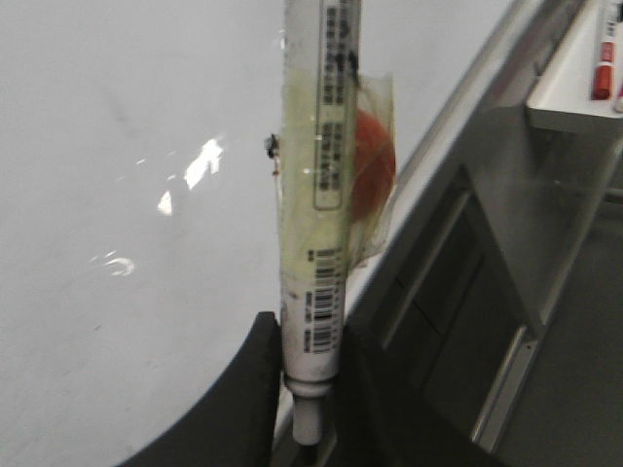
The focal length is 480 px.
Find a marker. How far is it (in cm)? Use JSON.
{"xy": [316, 138], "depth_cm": 9.1}
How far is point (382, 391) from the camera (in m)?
0.080
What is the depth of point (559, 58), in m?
0.473
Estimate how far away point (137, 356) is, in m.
0.219
